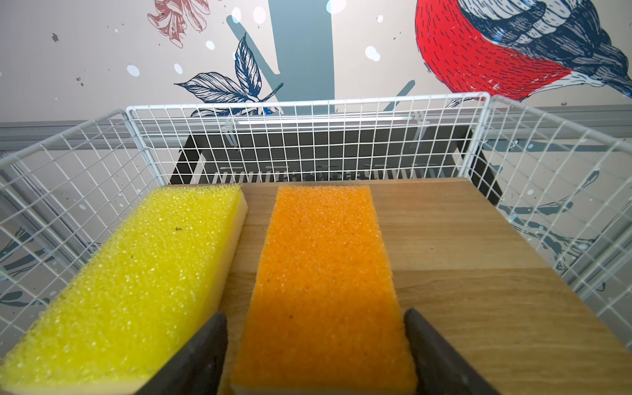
Query: If the yellow sponge at (137, 280) got shoved away from the orange sponge at (325, 267), would it move to the right from the camera's view?
Result: no
Query: If the orange sponge at (325, 267) should be pushed away from the yellow sponge at (137, 280), do the fingers go on its right or left side in the camera image?
Result: left
